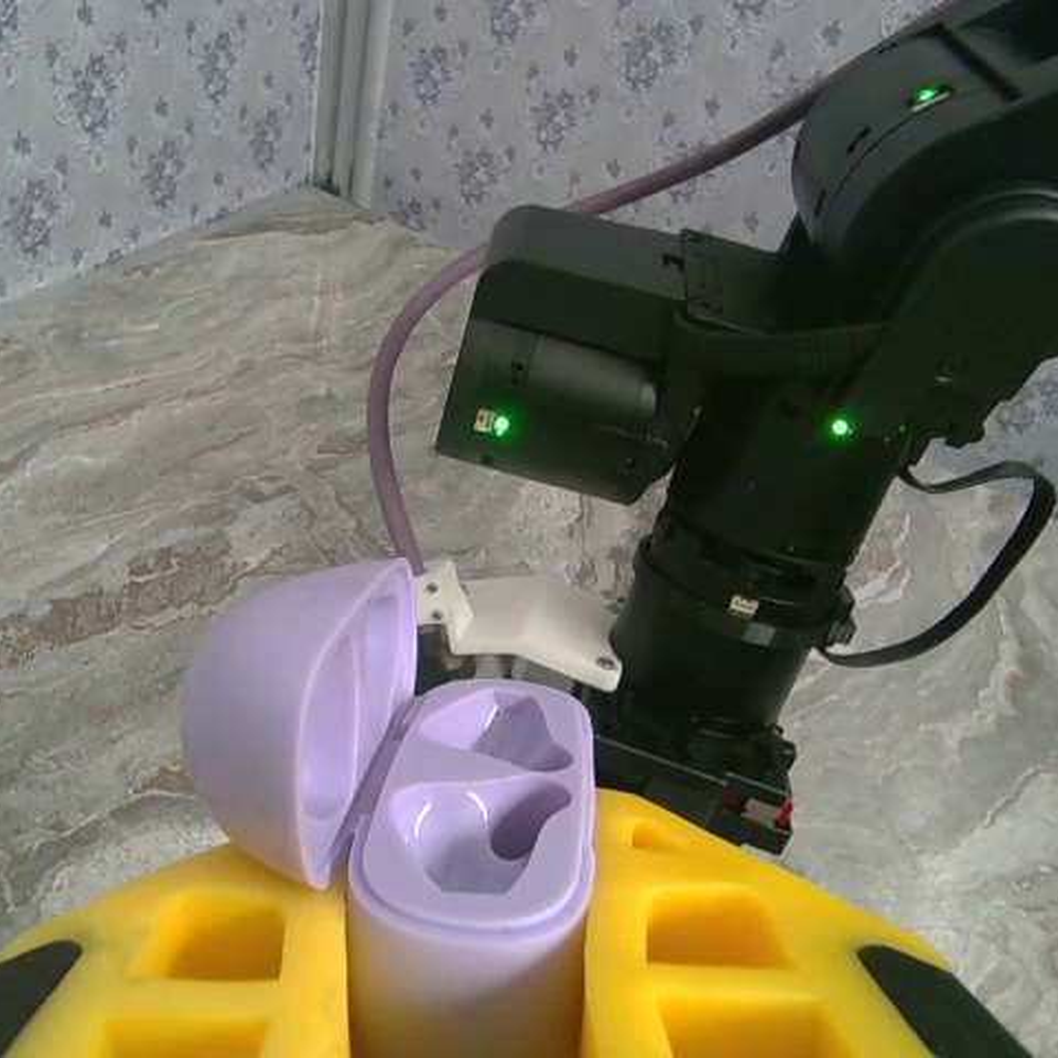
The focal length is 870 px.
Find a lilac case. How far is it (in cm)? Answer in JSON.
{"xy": [457, 794], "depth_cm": 7.9}
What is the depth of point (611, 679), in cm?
24.9
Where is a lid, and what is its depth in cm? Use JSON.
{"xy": [300, 677], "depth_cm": 6.7}
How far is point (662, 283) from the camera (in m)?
0.203
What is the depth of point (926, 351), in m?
0.181
